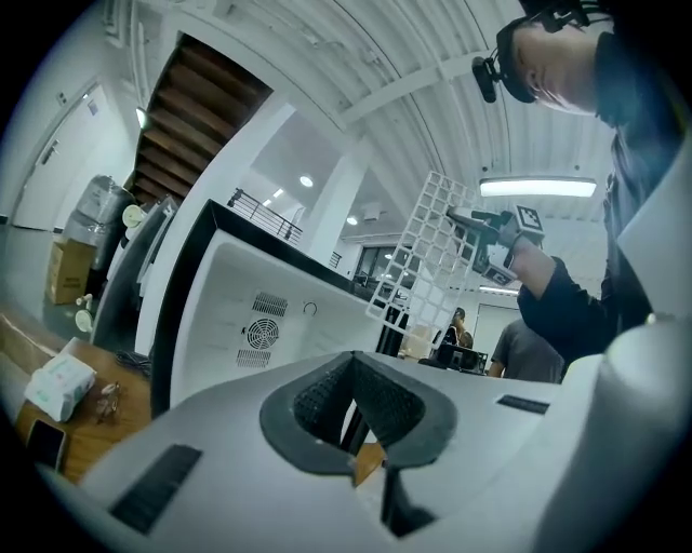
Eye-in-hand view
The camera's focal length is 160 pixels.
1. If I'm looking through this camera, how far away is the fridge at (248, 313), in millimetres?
349 millimetres
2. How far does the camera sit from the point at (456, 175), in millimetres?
1553 millimetres
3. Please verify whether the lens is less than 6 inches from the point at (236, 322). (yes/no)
no
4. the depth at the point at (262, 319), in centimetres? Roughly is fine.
37 centimetres
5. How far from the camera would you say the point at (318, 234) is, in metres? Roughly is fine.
1.21 metres
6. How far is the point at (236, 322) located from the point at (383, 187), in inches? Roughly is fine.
81 inches
